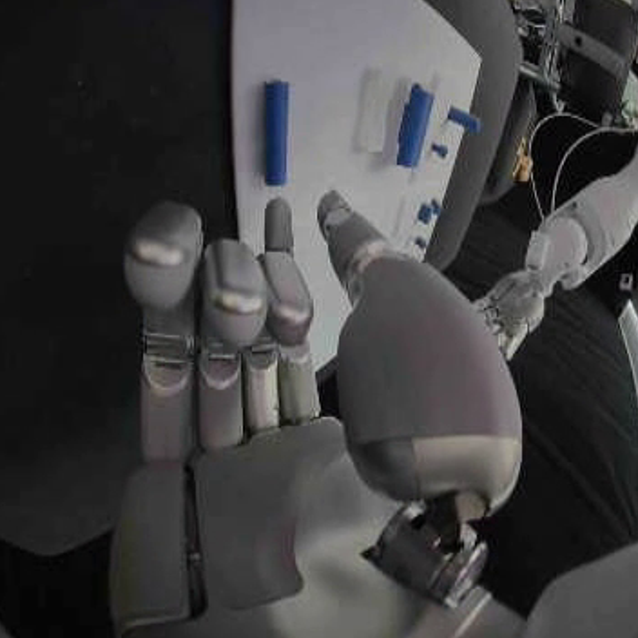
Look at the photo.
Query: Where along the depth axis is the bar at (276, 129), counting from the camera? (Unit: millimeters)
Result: 115 millimeters
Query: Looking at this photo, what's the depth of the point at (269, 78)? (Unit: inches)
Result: 4.2 inches
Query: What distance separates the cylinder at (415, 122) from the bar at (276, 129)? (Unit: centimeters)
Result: 13.1 centimeters
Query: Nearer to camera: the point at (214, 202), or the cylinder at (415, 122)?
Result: The point at (214, 202)
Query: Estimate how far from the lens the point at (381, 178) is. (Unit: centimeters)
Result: 22.1 centimeters
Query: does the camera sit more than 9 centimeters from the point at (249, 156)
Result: Yes
